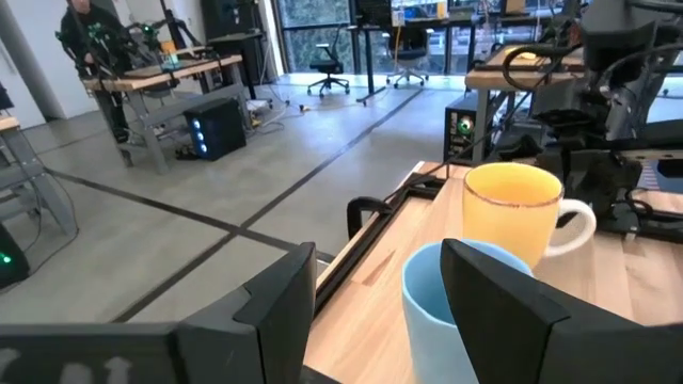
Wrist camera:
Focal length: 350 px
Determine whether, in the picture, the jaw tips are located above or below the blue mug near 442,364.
The jaw tips appear above the blue mug near 442,364 in the picture.
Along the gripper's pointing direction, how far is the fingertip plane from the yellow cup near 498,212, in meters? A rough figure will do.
I'd say 0.17 meters.
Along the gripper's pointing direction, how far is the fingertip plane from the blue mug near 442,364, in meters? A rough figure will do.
I'd say 0.08 meters.
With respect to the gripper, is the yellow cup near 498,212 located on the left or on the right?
Looks like right.
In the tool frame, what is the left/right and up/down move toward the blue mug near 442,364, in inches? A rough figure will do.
To line the gripper up with the blue mug near 442,364 in its own frame, it should move 2 inches right and 5 inches down.
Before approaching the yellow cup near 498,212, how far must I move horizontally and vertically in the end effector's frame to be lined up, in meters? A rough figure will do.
In the tool frame, pointing the fingers straight at the yellow cup near 498,212 calls for a shift of 0.12 meters right and 0.05 meters down.
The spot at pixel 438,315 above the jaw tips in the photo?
No.
